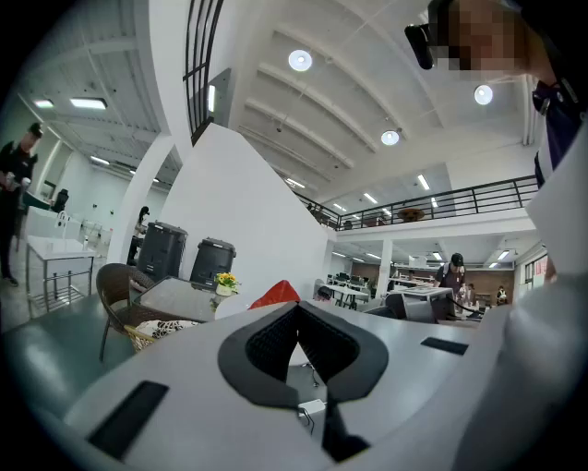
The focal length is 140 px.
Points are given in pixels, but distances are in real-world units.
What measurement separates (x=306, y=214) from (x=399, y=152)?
14.435ft

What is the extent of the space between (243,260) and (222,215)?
97.6cm

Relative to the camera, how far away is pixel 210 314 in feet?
2.04

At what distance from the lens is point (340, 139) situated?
16.087 feet

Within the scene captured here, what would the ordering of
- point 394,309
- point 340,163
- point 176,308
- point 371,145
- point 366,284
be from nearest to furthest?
point 394,309
point 176,308
point 371,145
point 340,163
point 366,284

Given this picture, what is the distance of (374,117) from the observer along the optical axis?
349.7 centimetres

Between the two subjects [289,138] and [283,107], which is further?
[289,138]

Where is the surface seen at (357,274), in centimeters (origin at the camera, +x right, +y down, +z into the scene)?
(405.1, 250.9, 825.2)

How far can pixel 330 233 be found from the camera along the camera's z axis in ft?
19.15

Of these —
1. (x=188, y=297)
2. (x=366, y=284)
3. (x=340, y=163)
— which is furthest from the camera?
(x=366, y=284)

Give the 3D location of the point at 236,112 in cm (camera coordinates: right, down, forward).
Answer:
(-187.6, -402.6, 347.3)

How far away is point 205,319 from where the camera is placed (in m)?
0.56

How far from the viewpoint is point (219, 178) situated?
2.49m

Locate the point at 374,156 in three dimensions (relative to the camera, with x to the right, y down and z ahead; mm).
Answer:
(3387, -3342, 4939)

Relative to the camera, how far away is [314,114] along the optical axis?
4062 millimetres

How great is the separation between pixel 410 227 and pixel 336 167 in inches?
173.05

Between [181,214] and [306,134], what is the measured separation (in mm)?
5072

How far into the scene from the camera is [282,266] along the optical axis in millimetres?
3102

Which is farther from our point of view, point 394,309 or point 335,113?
point 335,113

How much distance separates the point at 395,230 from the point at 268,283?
3.86 metres

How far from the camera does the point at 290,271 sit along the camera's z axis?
3.19 metres

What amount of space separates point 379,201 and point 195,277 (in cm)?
826.4
